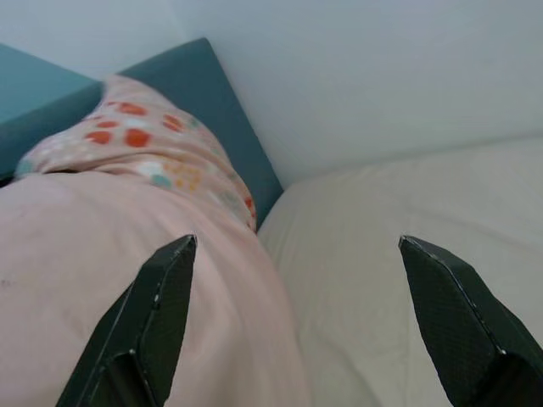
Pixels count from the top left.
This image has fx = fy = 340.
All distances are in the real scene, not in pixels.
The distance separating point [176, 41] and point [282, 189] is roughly 49.9 cm.
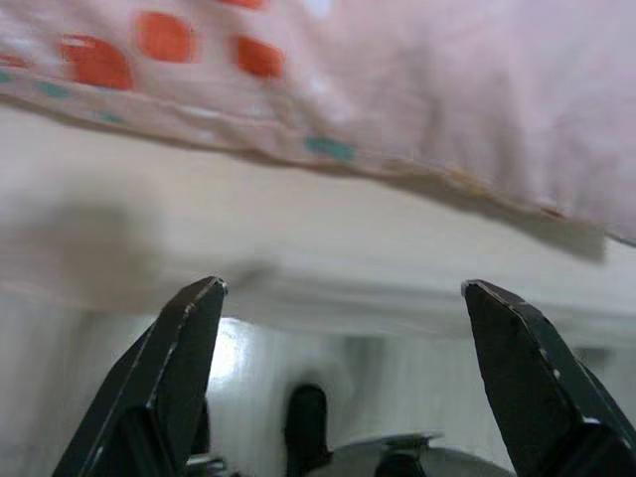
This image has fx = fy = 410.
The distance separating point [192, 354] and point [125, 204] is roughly 17.5 cm.
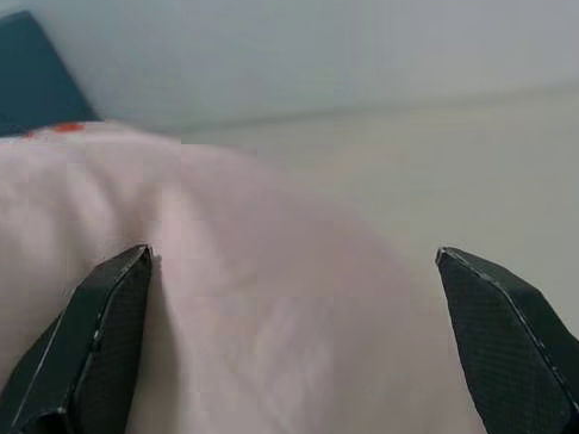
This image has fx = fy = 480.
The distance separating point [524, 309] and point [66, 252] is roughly 8.7 cm.
